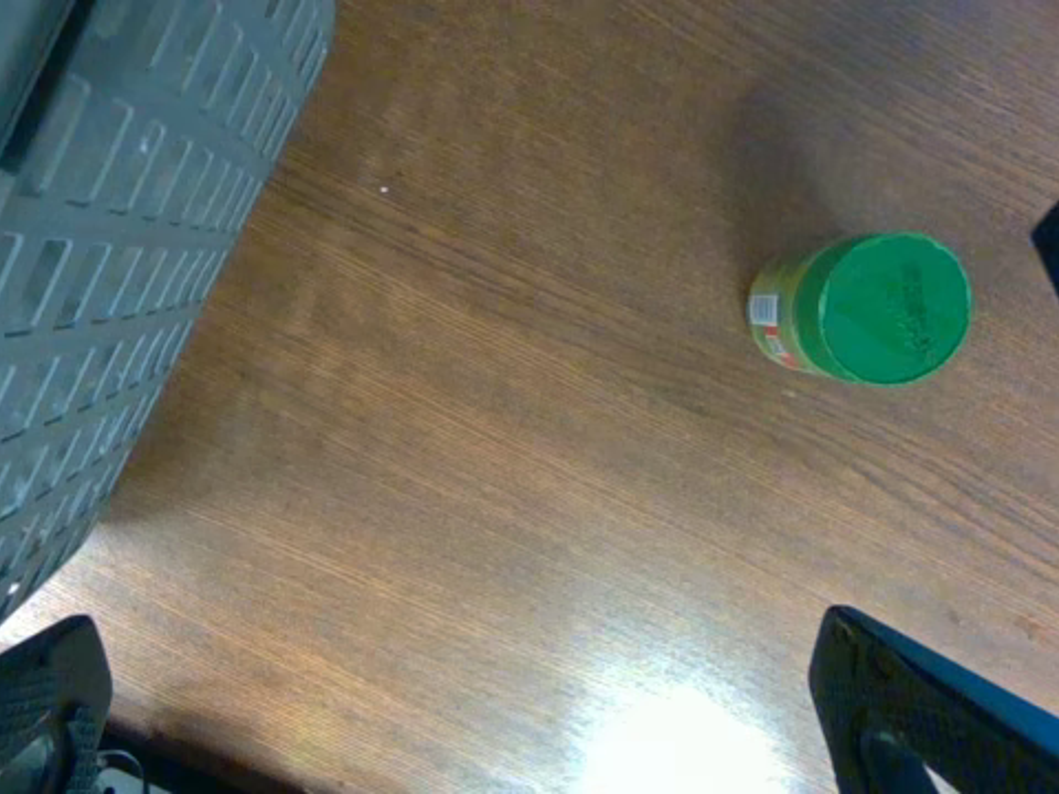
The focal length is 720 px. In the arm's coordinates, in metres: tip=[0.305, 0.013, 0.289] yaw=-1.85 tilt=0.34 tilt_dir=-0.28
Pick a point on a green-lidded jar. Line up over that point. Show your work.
Green-lidded jar: at (863, 307)
Where the gripper would land: (464, 399)
Error right in the picture ≈ 0.170 m
Error up in the picture ≈ 0.051 m
Picture right, in the arm's axes = (cos(yaw), sin(yaw)) = (cos(-1.85), sin(-1.85)) = (-0.276, -0.961)
Picture up, in the arm's axes = (-sin(yaw), cos(yaw)) = (0.961, -0.276)
Move = error right × picture right + error up × picture up = 0.170 × (-0.276, -0.961) + 0.051 × (0.961, -0.276) = (0.002, -0.177) m
New position = tip + move = (0.305, 0.013) + (0.002, -0.177) = (0.307, -0.164) m
Length of the move = √(0.002² + (-0.177)²) = 0.177 m
Lined up to begin with (within 0.02 m)? 0.177 ≥ 0.02, so no
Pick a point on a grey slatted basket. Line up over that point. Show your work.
Grey slatted basket: at (34, 287)
Where the gripper would land: (464, 399)
Error right in the picture ≈ -0.110 m
Error up in the picture ≈ 0.052 m
Picture right, in the arm's axes = (cos(yaw), sin(yaw)) = (cos(-1.85), sin(-1.85)) = (-0.276, -0.961)
Picture up, in the arm's axes = (-sin(yaw), cos(yaw)) = (0.961, -0.276)
Move = error right × picture right + error up × picture up = -0.110 × (-0.276, -0.961) + 0.052 × (0.961, -0.276) = (0.080, 0.091) m
New position = tip + move = (0.305, 0.013) + (0.080, 0.091) = (0.385, 0.104) m
Length of the move = √(0.080² + 0.091²) = 0.121 m
Lined up to begin with (within 0.02 m)? 0.121 ≥ 0.02, so no
